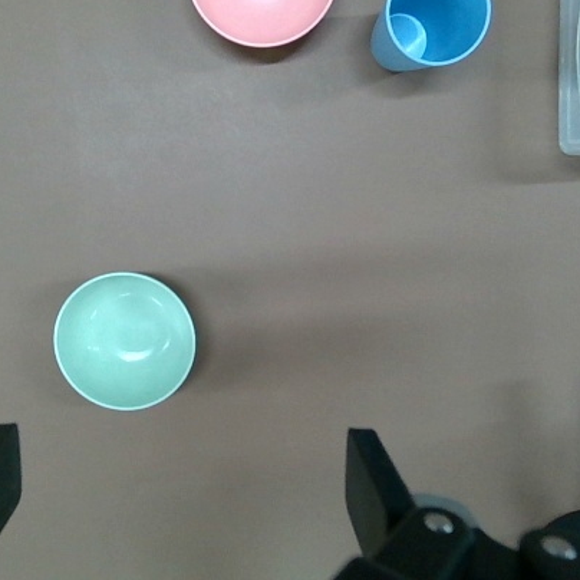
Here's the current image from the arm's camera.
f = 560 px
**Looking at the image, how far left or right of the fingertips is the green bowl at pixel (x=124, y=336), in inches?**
Left 3.5 inches.

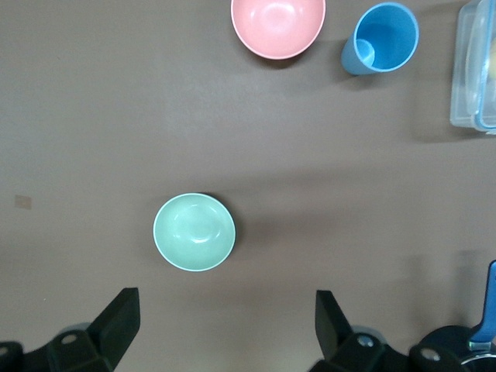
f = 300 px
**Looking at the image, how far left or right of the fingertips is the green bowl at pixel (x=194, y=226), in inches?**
Left 3.4 inches.

